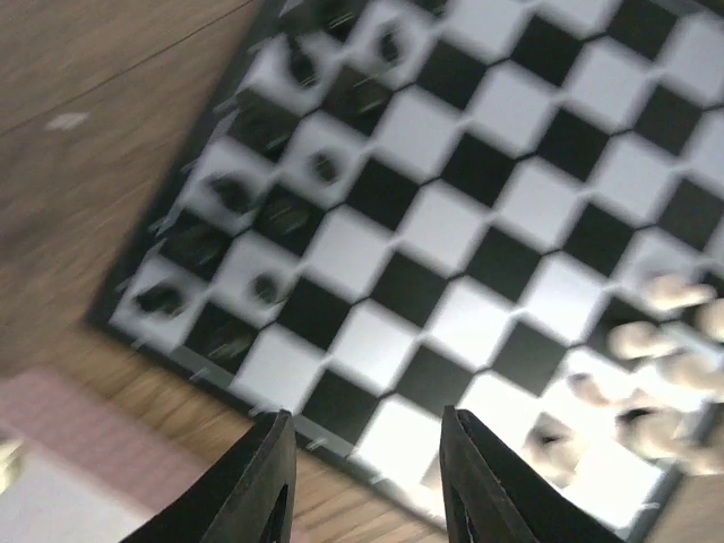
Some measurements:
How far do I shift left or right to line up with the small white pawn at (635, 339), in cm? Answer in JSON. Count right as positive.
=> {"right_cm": 12}
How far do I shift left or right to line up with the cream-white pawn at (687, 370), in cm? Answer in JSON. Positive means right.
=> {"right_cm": 14}
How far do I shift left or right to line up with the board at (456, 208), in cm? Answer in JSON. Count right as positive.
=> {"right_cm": 4}
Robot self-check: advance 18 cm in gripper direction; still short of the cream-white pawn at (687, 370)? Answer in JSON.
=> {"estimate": false}
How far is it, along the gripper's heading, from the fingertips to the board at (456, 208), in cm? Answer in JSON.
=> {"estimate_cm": 13}
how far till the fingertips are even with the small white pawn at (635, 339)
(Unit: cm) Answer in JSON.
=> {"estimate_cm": 9}
